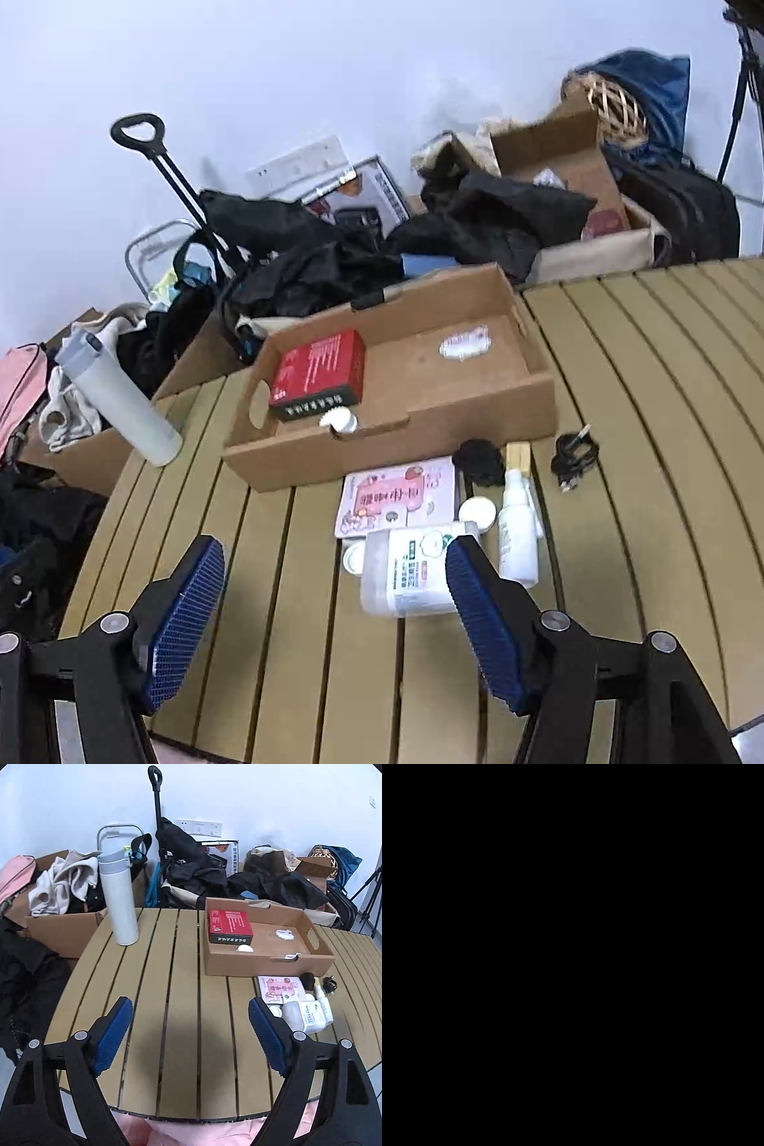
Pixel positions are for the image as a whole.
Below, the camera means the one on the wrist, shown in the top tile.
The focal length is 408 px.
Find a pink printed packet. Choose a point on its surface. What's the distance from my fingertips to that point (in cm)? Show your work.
Where the fingertips would meet: pixel (339, 547), depth ~ 12.9 cm
Pink printed packet: pixel (398, 496), depth ~ 33.8 cm
Ahead = object depth - fingertip depth = 33.8 - 12.9 = 20.9 cm
Right of the fingertips ~ 5.2 cm
Down from the fingertips ~ 1.5 cm
Distance = sqrt(ahead**2 + right**2 + down**2) = sqrt(20.9**2 + 5.2**2 + 1.5**2) = 21.6 cm
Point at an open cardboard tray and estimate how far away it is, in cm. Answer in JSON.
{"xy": [396, 443], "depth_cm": 34.9}
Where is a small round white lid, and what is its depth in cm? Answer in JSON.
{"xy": [478, 514], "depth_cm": 30.0}
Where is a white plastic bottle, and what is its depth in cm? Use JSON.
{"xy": [408, 575], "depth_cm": 25.7}
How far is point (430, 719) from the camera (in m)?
0.219
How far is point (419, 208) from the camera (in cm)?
85.1
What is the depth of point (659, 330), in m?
0.337
